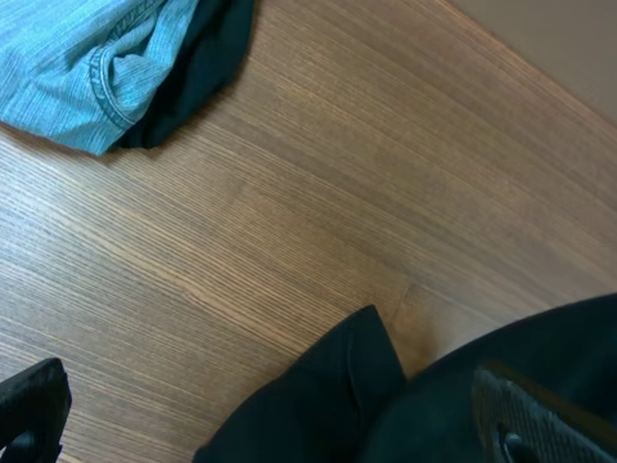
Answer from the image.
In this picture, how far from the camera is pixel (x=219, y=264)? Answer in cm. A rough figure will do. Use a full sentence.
Along the camera's viewing axis, pixel (x=219, y=264) is 31 cm out.

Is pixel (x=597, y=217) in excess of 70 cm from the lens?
No

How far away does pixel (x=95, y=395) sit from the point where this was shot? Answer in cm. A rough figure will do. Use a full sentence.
Pixel (x=95, y=395) appears at a camera distance of 26 cm.

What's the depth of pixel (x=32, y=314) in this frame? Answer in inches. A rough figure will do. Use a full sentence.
The distance between the lens and pixel (x=32, y=314) is 10 in.

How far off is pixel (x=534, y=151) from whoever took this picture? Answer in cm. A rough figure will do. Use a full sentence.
The z-distance from the camera to pixel (x=534, y=151) is 44 cm.

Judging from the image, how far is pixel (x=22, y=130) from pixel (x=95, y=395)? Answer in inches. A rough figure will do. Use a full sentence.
The 3D distance between pixel (x=22, y=130) and pixel (x=95, y=395) comes to 7 in.

